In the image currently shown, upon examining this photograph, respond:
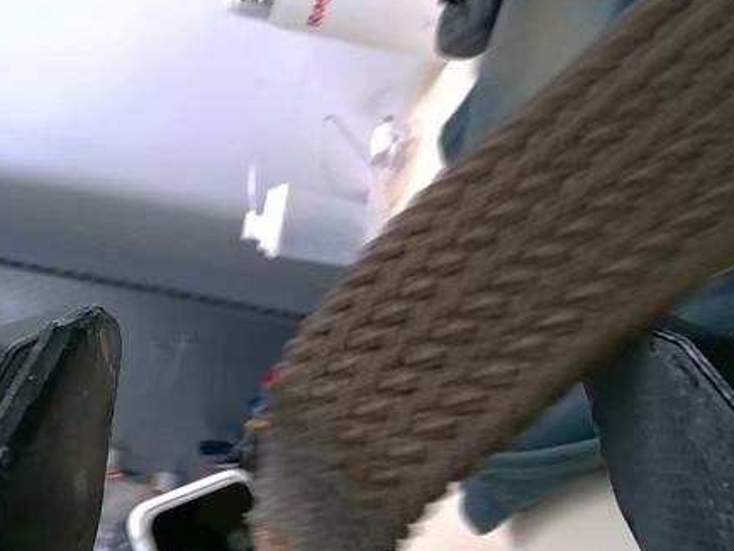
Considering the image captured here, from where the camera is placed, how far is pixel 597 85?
0.256 ft

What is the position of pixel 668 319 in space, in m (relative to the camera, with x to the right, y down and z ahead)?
(0.035, 0.005, 0.080)

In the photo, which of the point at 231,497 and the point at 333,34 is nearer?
the point at 231,497

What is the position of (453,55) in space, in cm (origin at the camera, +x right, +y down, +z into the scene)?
(6.8, -17.6, 53.7)

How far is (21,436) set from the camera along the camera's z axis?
0.06 m

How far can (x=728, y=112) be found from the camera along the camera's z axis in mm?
76

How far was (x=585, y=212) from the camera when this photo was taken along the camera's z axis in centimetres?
7.8

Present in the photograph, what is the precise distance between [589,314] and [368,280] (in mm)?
26

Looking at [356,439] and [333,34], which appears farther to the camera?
[333,34]

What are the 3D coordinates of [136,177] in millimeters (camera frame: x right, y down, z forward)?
(-322, -138, 897)

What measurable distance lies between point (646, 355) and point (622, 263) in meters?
0.01

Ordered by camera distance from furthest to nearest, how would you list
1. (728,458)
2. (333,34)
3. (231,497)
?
(333,34)
(231,497)
(728,458)

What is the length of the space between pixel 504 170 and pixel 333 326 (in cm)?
2.8

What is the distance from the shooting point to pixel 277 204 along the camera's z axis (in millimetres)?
736

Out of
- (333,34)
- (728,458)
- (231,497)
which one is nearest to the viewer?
(728,458)

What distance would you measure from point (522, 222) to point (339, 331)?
0.03 m

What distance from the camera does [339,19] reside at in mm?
631

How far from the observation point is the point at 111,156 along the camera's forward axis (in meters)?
0.87

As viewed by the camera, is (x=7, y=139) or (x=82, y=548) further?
(x=7, y=139)

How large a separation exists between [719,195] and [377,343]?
0.138 feet

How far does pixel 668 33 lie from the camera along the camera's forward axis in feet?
0.25

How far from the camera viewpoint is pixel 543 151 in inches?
3.08

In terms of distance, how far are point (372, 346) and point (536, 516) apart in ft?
0.89
